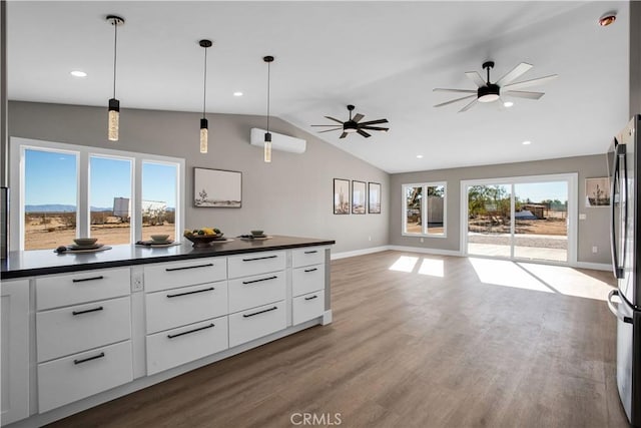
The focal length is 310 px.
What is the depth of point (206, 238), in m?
2.81
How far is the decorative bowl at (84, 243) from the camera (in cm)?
228.0
